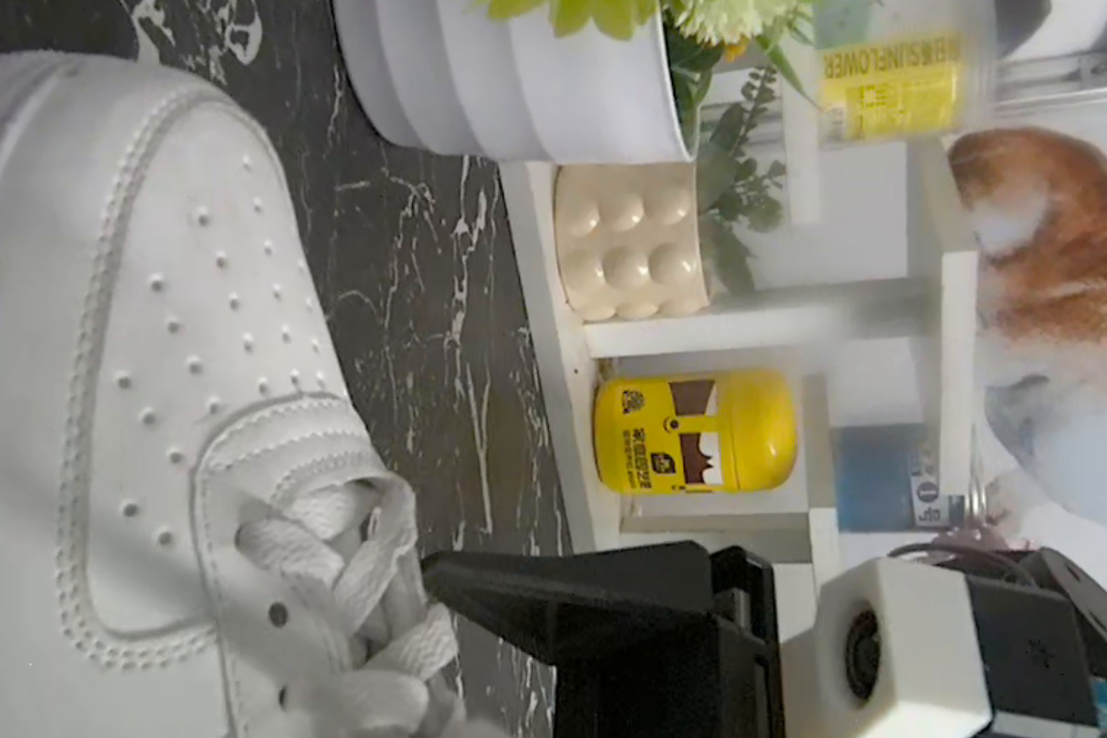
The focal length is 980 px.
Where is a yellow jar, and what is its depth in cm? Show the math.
Position in the image: (690, 434)
Edge pixels: (593, 434), (796, 430)
Span in pixels = sqrt((796 - 593)^2 + (434 - 430)^2) = 203 px
True span: about 12.5 cm
Distance from the camera = focal length * true span / span in pixels = 980 * 12.5 / 203 = 60.3 cm
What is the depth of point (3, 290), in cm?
13.8
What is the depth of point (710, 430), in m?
0.60
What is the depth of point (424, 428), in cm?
40.2
